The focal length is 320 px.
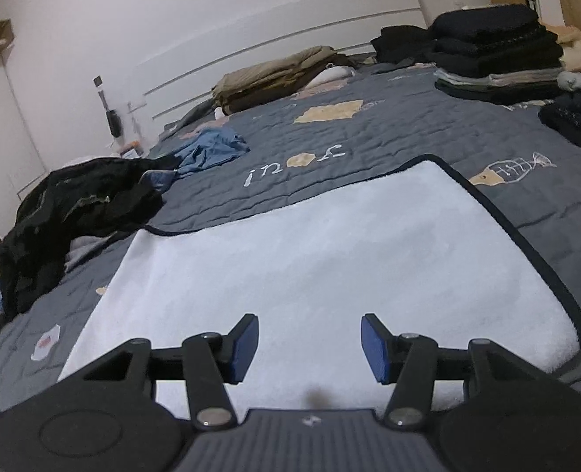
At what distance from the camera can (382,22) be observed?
151.3cm

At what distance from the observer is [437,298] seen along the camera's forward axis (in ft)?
0.708

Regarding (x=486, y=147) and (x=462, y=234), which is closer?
(x=462, y=234)

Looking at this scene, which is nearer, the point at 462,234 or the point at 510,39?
the point at 462,234

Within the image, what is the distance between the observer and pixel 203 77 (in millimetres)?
1692

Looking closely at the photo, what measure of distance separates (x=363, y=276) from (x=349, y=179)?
26.7 centimetres

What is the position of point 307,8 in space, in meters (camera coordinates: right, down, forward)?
(0.073, -1.268, 1.499)

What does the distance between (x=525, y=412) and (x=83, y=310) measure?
52.4 centimetres

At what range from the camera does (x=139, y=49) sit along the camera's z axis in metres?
1.646

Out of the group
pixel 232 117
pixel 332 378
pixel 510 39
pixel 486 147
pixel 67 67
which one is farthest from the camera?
pixel 67 67

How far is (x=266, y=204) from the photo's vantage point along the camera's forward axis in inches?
19.99

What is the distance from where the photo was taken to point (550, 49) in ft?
1.598

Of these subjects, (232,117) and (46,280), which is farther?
(232,117)

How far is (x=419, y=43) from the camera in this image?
1431 mm

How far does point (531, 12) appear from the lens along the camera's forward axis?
464 millimetres

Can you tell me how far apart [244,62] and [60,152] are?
155.0 centimetres

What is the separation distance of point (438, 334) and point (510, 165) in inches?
12.23

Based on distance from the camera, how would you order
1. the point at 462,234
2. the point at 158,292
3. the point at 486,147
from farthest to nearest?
the point at 486,147
the point at 158,292
the point at 462,234

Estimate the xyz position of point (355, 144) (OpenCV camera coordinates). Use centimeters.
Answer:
(12.5, -17.9, 61.3)

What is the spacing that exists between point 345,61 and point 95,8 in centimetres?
168.8

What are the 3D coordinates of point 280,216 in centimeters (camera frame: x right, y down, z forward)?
(-1.2, -2.3, 37.8)

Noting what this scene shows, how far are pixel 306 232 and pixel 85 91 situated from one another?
2.256 m

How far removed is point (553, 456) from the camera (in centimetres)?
3.2
